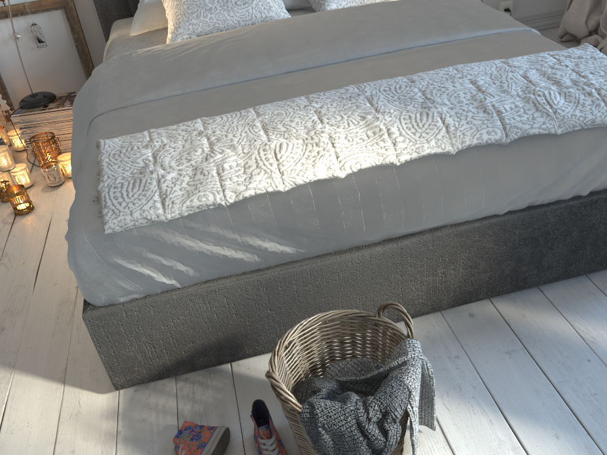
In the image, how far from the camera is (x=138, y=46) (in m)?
2.51

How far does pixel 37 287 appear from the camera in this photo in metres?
2.10

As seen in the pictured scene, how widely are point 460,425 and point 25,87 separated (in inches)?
114

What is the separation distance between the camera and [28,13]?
304 centimetres

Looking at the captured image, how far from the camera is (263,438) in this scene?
1364 mm

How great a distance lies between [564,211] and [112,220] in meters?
1.17

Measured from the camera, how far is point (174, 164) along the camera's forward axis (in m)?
1.45

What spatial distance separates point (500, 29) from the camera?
6.90ft

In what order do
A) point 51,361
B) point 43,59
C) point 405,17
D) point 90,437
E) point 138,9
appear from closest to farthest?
point 90,437
point 51,361
point 405,17
point 138,9
point 43,59

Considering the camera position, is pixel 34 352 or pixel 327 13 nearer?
pixel 34 352

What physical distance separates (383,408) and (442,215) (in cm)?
55

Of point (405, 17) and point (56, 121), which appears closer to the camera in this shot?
point (405, 17)

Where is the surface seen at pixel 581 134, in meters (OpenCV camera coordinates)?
(0.70, -0.24, 1.51)

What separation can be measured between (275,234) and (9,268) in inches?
51.0

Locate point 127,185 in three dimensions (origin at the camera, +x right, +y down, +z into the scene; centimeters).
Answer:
(-41, -10, 141)

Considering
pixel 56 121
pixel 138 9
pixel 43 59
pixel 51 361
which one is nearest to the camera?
pixel 51 361

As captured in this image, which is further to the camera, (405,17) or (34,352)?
(405,17)

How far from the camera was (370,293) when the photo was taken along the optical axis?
5.29 feet

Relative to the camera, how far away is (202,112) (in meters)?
1.80

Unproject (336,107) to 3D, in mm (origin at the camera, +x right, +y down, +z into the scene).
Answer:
(85, -313, 1564)

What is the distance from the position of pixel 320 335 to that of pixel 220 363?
1.22 feet

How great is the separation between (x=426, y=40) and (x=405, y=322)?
1172 millimetres

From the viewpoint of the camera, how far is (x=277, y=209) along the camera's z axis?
1418 millimetres
